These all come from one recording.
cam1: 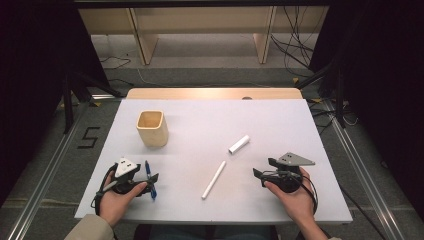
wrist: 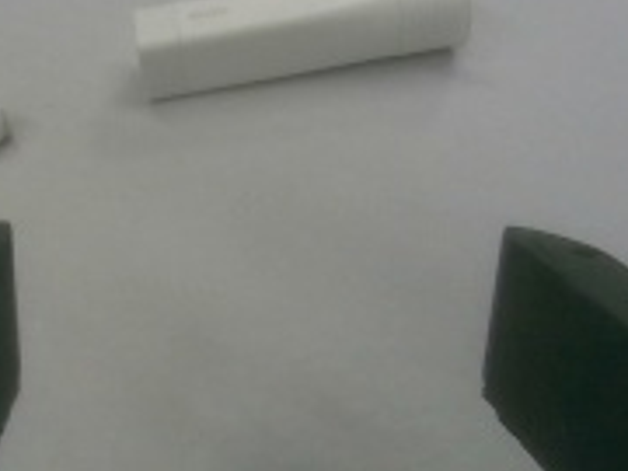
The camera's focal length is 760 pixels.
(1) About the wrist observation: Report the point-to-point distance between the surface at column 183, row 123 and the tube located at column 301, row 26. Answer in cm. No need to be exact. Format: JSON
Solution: {"answer_cm": 4}
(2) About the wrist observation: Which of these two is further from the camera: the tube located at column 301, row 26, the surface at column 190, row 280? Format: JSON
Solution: {"answer": "tube located at column 301, row 26"}
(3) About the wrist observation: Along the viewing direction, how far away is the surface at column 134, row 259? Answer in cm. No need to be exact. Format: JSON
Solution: {"answer_cm": 17}
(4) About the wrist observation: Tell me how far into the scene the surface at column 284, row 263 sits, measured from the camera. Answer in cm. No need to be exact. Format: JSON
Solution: {"answer_cm": 17}
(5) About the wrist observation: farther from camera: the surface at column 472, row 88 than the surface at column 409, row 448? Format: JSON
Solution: {"answer": true}
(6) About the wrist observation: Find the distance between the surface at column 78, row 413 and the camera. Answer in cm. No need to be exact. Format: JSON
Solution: {"answer_cm": 15}
